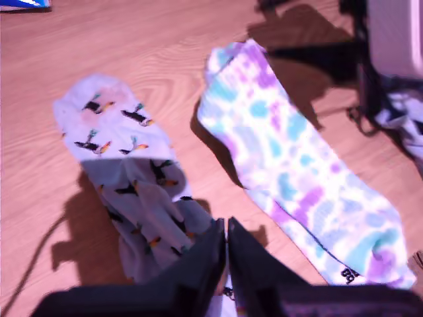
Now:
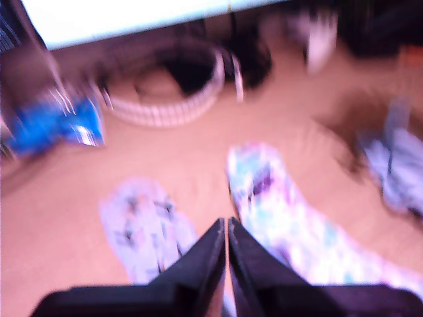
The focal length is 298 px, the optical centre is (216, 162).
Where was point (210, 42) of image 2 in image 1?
out of view
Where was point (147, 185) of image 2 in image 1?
[114, 89]
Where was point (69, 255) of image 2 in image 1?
[24, 161]
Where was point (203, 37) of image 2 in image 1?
out of view
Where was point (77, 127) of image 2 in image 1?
out of view
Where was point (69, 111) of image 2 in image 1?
out of view
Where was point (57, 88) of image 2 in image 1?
out of view
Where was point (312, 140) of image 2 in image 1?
hidden
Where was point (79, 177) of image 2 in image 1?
[26, 63]
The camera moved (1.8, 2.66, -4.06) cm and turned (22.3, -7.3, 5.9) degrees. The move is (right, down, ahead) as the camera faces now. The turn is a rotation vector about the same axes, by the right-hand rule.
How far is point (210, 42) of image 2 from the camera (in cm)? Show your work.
In image 1: out of view, so can't triangulate
Depth by eye ≈ 56.0 cm
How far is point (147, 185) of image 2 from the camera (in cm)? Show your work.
In image 1: (114, 89)
Lens distortion: small
Without the rotation = (114, 89) rotated by (-22.3, 7.3, -5.9) degrees = (155, 216)
Shift in y = 216 − 185 = 31 px
Pixels from centre = 216 − 162 = 54 px
Depth = (focal length × move down − pixels from centre × move ahead) ÷ shift = (298 × 2.66 − 54 × (-4.06)) ÷ 31 = (792.68 − (-219.24)) ÷ 31 = 1011.92 ÷ 31 = 32.6 cm
